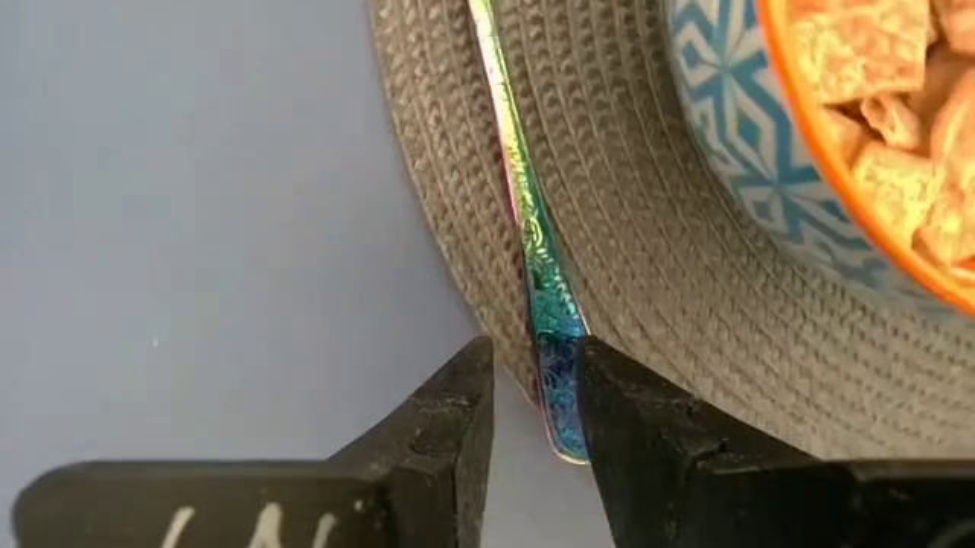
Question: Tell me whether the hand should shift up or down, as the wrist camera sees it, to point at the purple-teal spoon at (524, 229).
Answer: Going by the hand-eye camera, the hand must shift toward the purple-teal spoon at (524, 229) up.

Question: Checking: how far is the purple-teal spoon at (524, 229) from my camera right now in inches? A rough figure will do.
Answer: From the viewpoint of this photo, the purple-teal spoon at (524, 229) is 4 inches away.

